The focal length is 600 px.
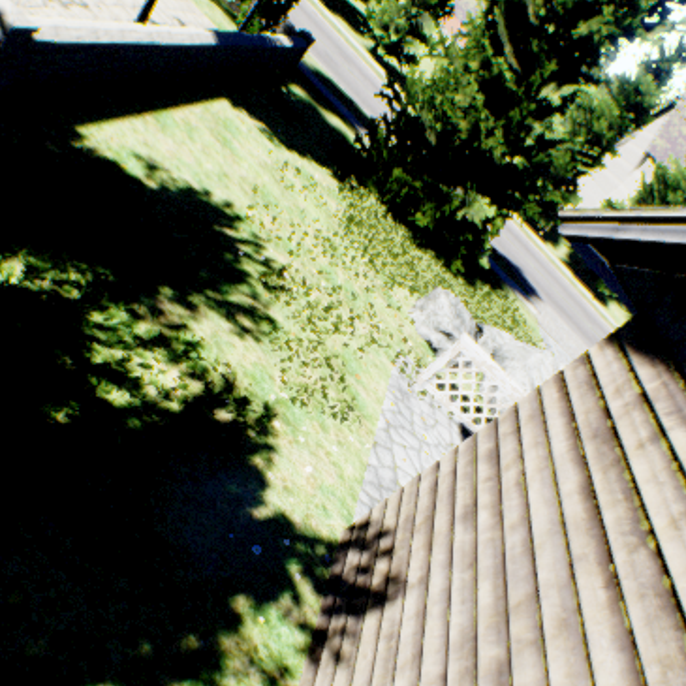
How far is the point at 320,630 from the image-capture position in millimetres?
4882

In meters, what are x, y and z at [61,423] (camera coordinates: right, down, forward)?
(-2.19, 0.66, 4.65)

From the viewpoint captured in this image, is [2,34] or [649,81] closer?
[2,34]

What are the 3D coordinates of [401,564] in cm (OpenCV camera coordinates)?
(47, 181, 464)

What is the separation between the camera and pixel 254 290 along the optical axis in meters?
8.37

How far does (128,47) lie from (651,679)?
31.3 ft

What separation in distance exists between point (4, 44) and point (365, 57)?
27.5m

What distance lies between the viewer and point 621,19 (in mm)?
12964

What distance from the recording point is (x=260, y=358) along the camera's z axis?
7334mm

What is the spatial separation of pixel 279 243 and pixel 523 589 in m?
7.42

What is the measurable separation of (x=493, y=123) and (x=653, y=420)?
12.4m

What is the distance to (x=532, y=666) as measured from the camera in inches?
112

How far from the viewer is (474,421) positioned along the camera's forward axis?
422 inches

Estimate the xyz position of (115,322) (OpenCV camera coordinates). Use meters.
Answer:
(-2.23, -0.16, 6.00)

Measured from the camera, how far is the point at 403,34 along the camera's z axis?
32313 millimetres

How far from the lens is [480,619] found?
11.2 ft

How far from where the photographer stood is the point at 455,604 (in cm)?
371

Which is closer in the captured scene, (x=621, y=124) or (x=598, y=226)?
(x=598, y=226)

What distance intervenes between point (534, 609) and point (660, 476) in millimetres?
997

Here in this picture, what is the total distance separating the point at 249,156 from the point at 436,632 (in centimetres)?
976

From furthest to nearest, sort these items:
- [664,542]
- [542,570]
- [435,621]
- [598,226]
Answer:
1. [598,226]
2. [435,621]
3. [542,570]
4. [664,542]

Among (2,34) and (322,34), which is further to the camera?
(322,34)

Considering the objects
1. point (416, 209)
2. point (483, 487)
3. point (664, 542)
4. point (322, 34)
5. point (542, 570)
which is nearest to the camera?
point (664, 542)
